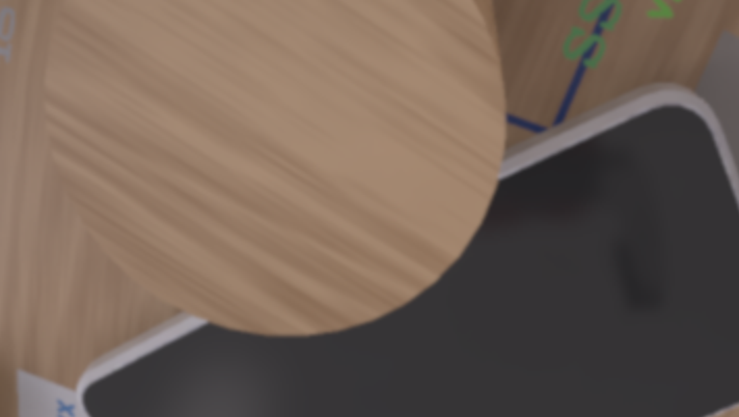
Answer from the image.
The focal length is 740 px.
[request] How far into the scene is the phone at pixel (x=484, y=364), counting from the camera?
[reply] 13.6 centimetres
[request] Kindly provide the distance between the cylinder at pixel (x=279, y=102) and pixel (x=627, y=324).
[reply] 8.3 centimetres
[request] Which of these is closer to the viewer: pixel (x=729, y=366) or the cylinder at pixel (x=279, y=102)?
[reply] The cylinder at pixel (x=279, y=102)
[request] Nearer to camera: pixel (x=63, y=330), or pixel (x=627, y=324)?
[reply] Pixel (x=627, y=324)
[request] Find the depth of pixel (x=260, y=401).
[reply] 14.6 centimetres
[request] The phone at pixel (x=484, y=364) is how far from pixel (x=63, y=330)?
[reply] 9.4 centimetres
